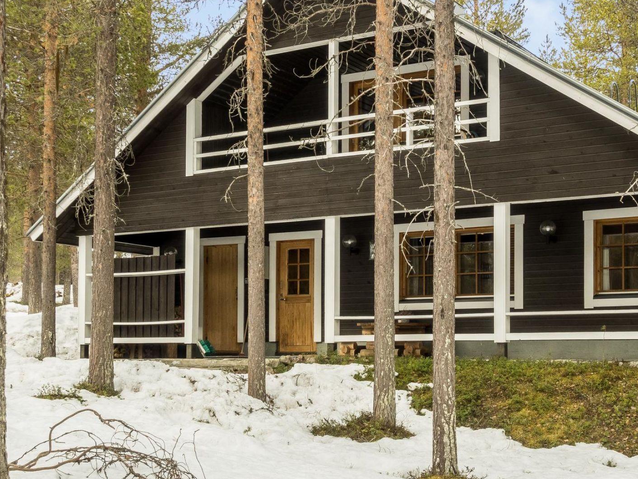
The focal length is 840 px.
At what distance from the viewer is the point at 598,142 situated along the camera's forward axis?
39.4ft

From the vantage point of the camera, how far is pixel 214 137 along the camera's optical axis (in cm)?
1499

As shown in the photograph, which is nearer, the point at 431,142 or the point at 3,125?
the point at 3,125

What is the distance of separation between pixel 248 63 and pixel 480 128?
4.59 m

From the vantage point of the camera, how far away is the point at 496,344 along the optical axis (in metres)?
13.2

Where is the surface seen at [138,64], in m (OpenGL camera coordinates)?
(-4.42, 4.30, -20.93)

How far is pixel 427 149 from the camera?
1327 cm

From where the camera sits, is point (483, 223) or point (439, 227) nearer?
point (439, 227)

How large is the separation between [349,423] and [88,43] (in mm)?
9524

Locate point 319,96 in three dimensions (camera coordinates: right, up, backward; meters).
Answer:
(0.01, 2.77, -16.38)

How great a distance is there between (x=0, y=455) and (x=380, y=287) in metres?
6.03

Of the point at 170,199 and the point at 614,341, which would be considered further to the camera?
the point at 170,199

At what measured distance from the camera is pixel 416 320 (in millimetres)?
15103

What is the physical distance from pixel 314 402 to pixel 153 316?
505 cm

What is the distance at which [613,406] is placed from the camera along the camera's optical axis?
10455 mm

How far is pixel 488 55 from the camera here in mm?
12930

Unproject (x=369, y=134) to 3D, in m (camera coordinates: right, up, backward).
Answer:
(0.78, 1.60, -12.87)

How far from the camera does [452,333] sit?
26.8 feet

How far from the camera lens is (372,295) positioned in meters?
16.0

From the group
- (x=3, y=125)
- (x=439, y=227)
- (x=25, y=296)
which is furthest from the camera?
(x=25, y=296)

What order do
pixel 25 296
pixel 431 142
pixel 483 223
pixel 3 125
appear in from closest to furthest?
pixel 3 125 < pixel 431 142 < pixel 483 223 < pixel 25 296

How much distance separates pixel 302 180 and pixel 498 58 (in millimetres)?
3927

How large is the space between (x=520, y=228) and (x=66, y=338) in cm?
1103
